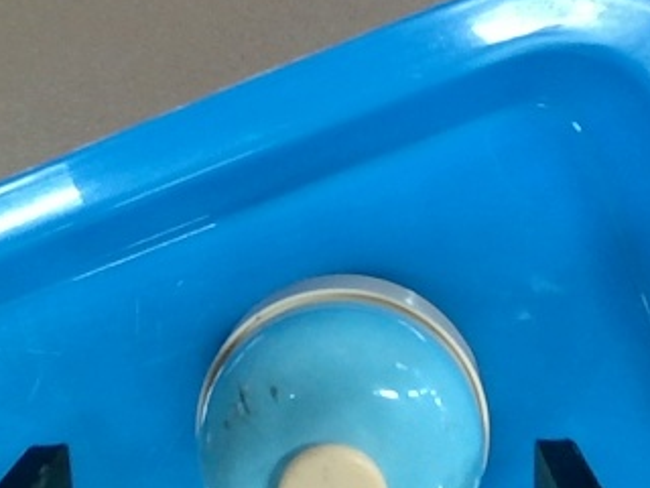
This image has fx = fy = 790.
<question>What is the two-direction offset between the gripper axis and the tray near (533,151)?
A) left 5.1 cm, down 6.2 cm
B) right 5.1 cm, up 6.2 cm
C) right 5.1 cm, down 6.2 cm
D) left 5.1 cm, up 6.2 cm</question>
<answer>B</answer>
